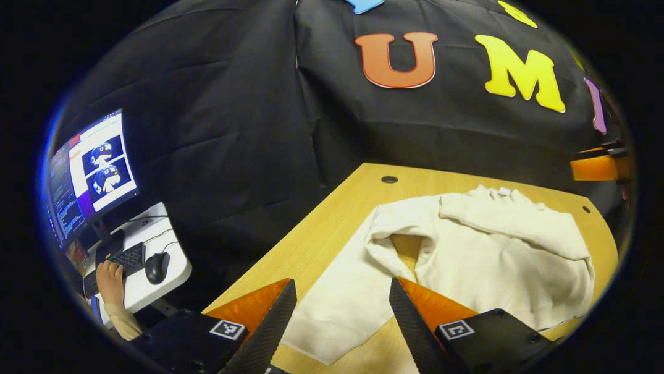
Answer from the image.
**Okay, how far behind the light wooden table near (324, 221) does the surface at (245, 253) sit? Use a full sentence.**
Subtracting the depth of the light wooden table near (324, 221) from that of the surface at (245, 253) gives 341 millimeters.

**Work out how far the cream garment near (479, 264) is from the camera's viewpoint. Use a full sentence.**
The estimated depth of the cream garment near (479, 264) from the camera is 221 millimeters.

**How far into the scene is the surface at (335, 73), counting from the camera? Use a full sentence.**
From the lens, the surface at (335, 73) is about 678 millimeters away.

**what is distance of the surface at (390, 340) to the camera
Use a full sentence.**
The camera is separated from the surface at (390, 340) by 161 millimeters.

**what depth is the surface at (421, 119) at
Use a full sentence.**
From the viewpoint of this photo, the surface at (421, 119) is 619 millimeters away.

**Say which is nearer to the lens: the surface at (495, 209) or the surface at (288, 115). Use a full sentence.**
Of the surface at (495, 209) and the surface at (288, 115), nearest the camera position is the surface at (495, 209).

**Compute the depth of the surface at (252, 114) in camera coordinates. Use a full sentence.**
Measured from the camera, the surface at (252, 114) is 638 millimeters away.

